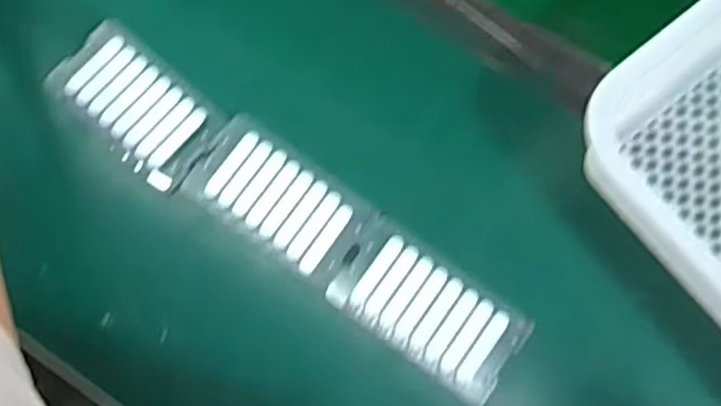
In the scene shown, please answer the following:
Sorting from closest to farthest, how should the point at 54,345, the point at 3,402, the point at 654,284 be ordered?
the point at 3,402
the point at 54,345
the point at 654,284

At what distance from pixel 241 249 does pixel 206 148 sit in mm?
76

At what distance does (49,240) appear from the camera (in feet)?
1.419

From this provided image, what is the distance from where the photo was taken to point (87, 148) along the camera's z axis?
437 millimetres

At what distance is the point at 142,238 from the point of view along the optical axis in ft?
1.421

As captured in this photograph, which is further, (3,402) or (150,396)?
(150,396)

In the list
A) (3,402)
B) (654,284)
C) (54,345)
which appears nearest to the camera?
(3,402)

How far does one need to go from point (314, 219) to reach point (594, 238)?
0.197 meters

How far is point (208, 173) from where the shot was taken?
1.440ft

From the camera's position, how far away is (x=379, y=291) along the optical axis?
43.6 centimetres

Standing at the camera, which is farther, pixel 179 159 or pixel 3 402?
pixel 179 159

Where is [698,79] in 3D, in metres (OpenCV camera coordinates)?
(0.243, -0.090, 0.504)

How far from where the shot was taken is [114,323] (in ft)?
1.383

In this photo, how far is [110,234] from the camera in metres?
0.433

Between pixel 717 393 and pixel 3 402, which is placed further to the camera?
pixel 717 393

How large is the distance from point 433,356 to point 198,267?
0.549 ft

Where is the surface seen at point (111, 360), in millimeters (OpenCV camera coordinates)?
(-168, 106, 417)

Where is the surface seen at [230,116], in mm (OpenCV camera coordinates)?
(-94, -62, 450)

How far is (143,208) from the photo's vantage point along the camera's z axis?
0.434 meters

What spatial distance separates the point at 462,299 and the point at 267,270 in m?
0.131

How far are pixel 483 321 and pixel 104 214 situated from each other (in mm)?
268

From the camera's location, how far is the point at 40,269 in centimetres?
42.7
